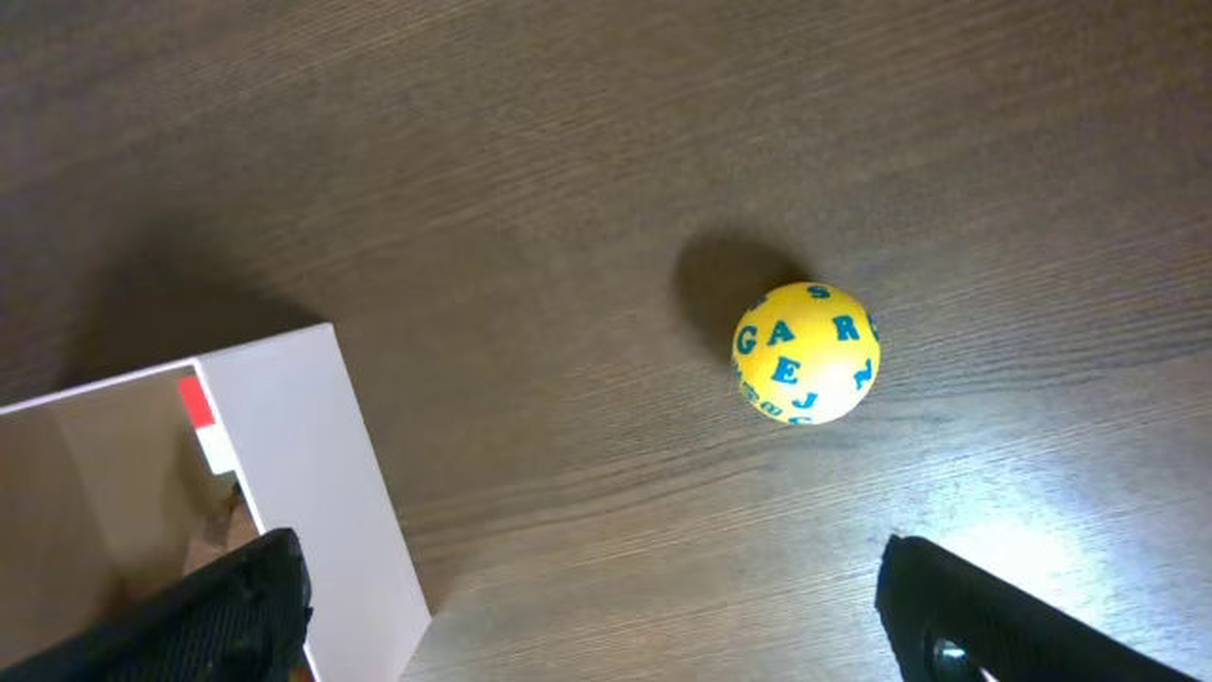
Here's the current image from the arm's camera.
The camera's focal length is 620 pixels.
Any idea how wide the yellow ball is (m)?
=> 0.062 metres.
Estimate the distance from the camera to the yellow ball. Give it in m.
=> 0.261 metres.
